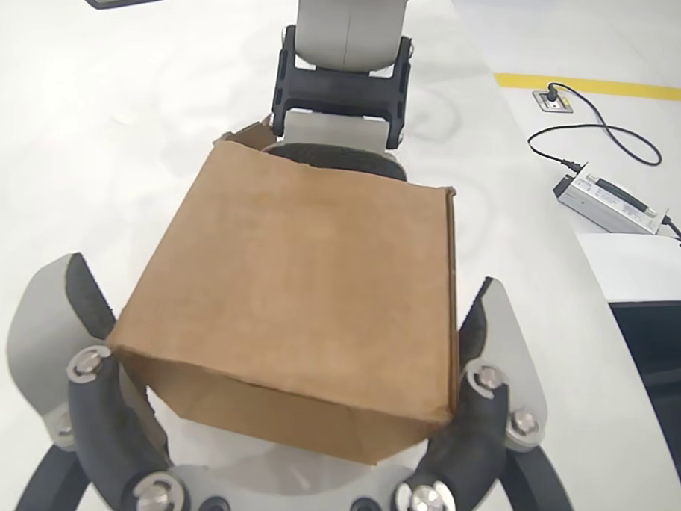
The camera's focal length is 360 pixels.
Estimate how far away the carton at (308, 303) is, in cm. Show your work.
Real size ≈ 8.3 cm
Edge pixels: (146, 266), (456, 337)
Size in pixels = √((456 - 146)² + (337 - 266)²) = 318 px
Distance = focal length × real size / size in pixels = 360 × 8.3 / 318 = 9.4 cm
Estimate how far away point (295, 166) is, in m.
0.121
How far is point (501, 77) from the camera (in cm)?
137.8
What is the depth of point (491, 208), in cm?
22.6
